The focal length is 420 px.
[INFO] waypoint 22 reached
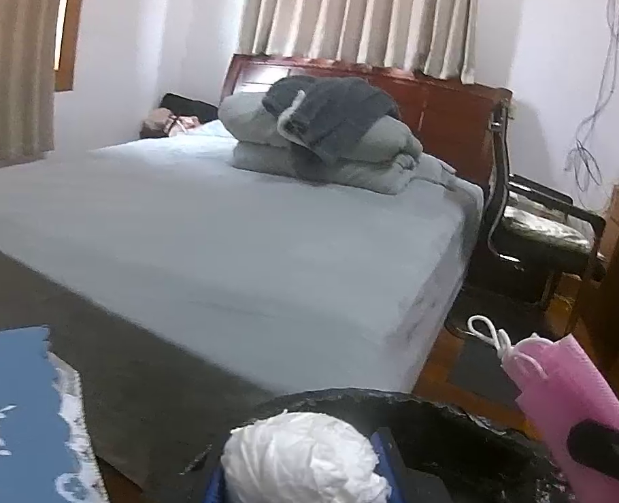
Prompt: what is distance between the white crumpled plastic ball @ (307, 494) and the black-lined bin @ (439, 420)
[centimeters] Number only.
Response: 28.4

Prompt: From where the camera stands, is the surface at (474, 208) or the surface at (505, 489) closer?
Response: surface at (505, 489)

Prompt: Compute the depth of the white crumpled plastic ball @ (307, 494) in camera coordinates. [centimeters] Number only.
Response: 8.1

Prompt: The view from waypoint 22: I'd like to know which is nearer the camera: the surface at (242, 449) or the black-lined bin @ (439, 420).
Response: surface at (242, 449)

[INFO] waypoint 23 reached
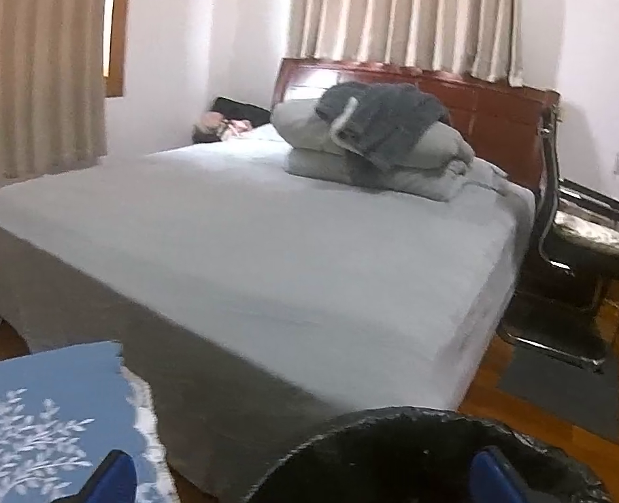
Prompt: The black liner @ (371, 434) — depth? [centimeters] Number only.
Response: 33.9

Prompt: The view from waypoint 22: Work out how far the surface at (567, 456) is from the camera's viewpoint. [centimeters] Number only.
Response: 13.5

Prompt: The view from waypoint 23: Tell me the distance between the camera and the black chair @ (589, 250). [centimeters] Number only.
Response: 126.5

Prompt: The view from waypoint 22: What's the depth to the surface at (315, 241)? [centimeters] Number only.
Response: 87.4

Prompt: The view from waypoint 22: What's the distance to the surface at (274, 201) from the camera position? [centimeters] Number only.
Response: 116.3

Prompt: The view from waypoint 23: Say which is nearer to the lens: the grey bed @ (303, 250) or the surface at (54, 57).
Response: grey bed @ (303, 250)

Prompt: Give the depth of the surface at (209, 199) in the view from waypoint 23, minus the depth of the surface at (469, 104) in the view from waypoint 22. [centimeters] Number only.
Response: -86.4

